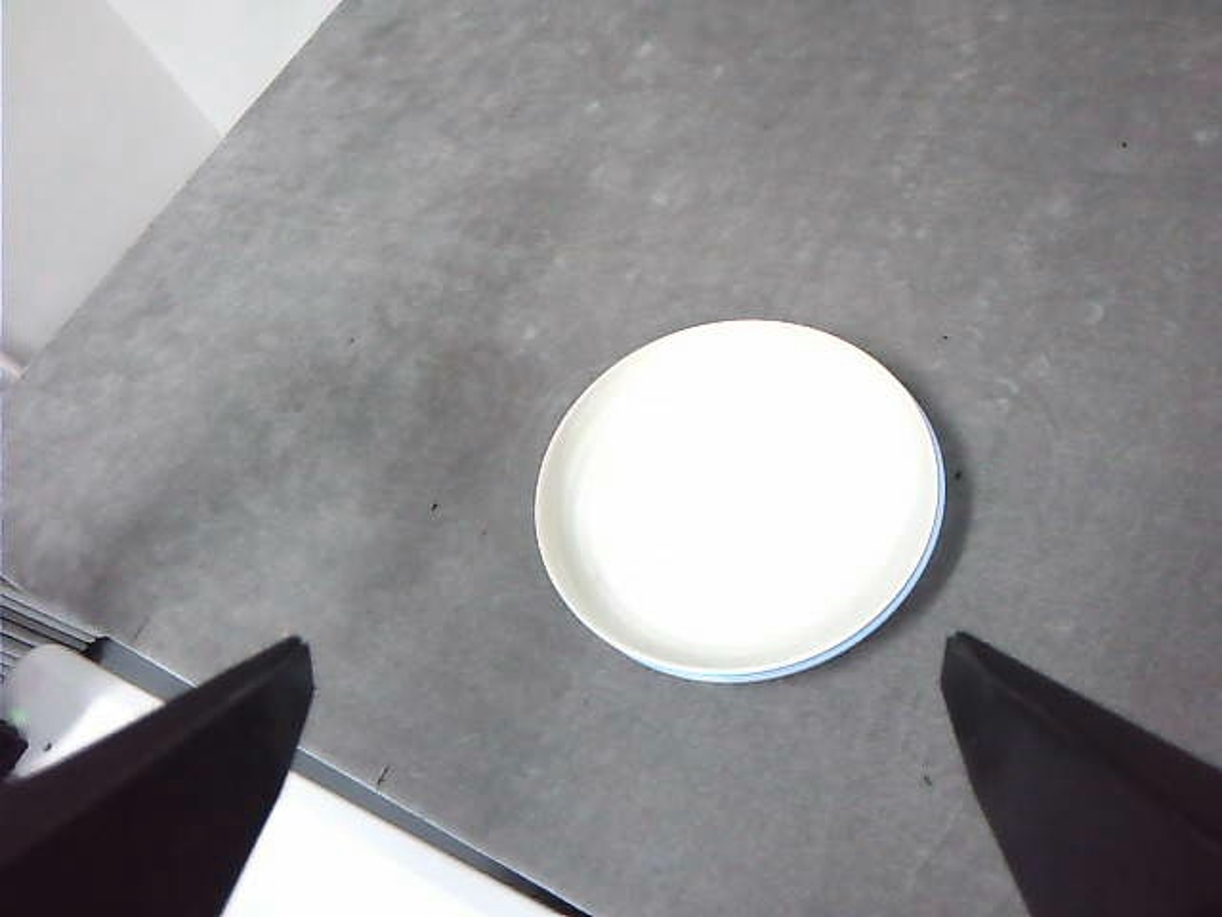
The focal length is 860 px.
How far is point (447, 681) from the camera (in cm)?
46.2
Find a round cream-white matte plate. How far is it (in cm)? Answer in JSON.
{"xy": [739, 495], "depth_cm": 45.7}
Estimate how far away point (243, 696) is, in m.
0.103
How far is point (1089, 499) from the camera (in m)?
0.404
